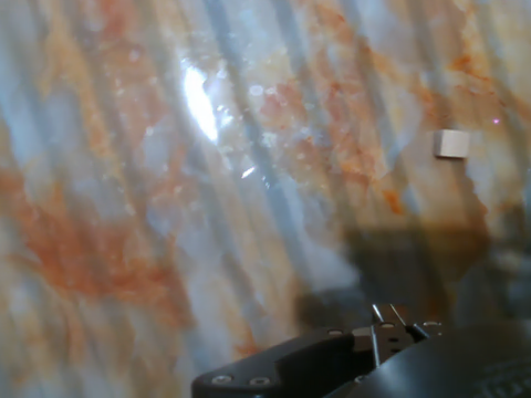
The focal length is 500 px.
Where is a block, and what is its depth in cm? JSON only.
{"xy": [453, 144], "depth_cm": 34.8}
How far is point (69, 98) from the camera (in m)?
0.346
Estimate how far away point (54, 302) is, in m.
0.356
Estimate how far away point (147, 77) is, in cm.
34.8
